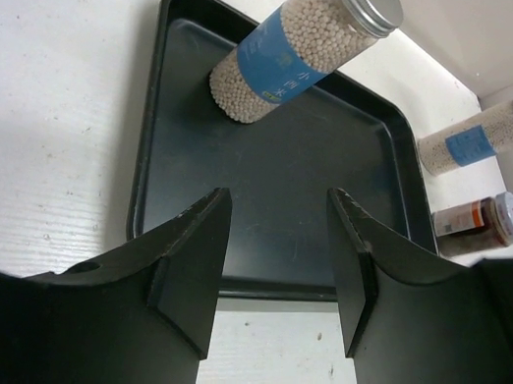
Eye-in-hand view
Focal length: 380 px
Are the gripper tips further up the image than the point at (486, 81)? no
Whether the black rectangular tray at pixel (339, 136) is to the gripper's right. yes
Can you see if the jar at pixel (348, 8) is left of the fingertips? no
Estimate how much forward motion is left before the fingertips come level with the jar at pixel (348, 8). 12.9 cm
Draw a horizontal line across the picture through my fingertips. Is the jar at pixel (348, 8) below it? no
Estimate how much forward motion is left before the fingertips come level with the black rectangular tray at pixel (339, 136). 20.0 cm
